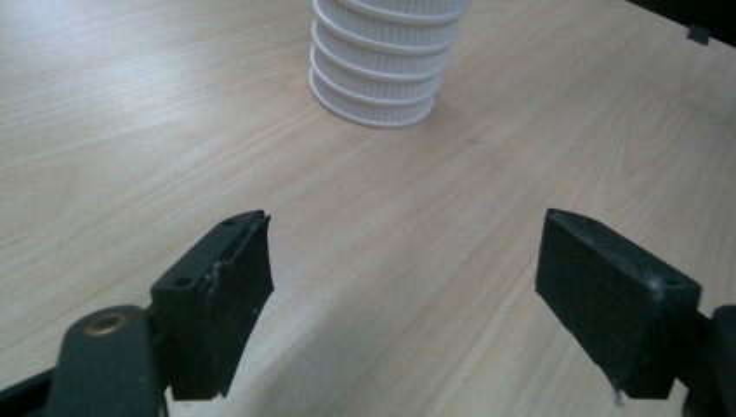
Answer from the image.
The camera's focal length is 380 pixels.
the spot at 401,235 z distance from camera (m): 0.171
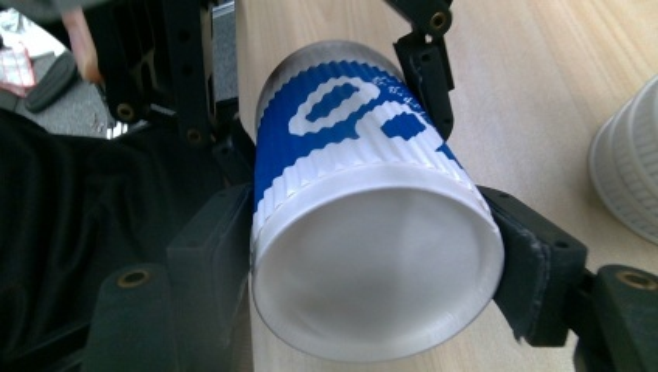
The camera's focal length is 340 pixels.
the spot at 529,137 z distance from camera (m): 0.176
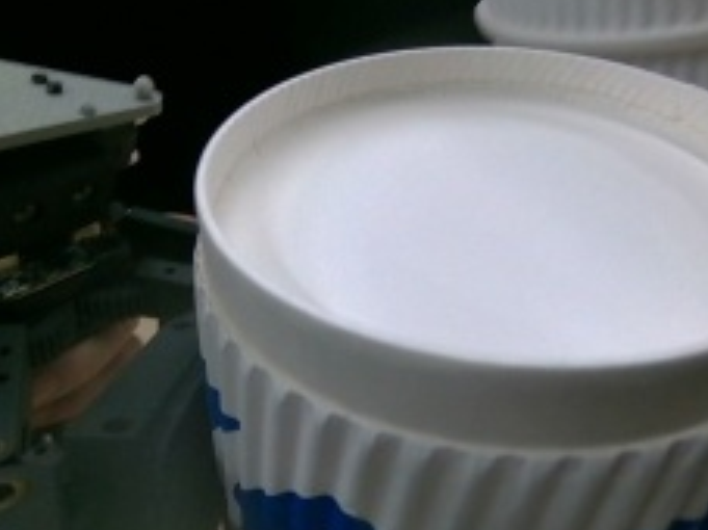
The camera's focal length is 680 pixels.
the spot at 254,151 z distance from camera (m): 0.076
